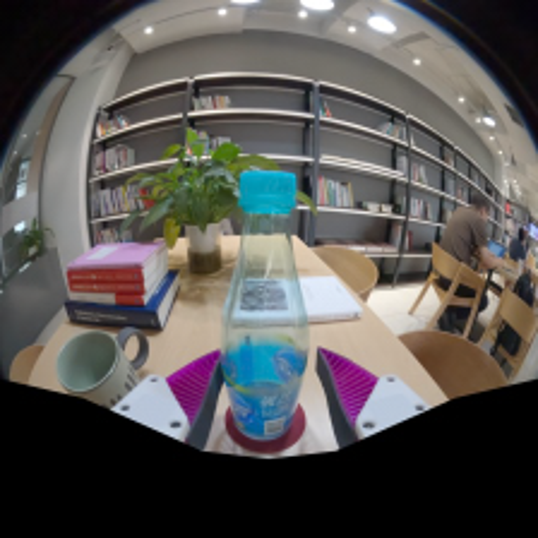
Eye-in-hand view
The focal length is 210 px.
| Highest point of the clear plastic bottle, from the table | 22.7 centimeters. |
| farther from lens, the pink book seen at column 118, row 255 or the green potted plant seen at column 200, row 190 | The green potted plant. |
